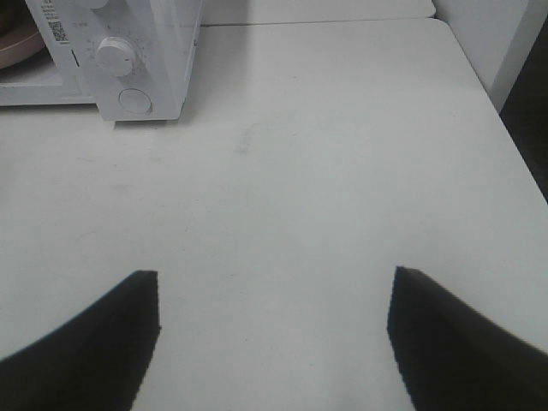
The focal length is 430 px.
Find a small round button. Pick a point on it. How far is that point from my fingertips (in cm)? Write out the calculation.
Where the fingertips would meet: at (275, 300), depth ≈ 12.0 cm
Small round button: at (134, 100), depth ≈ 49.3 cm
Forward = object depth - fingertip depth = 49.3 - 12.0 = 37.3 cm
Right of the fingertips ≈ -16.1 cm
Down from the fingertips ≈ -13.3 cm
Distance = √(forward² + right² + down²) = √(37.3² + (-16.1)² + (-13.3)²) = 42.7 cm
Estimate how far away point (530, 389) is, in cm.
6.4
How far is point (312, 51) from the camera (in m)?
0.631
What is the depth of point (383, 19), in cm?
68.8
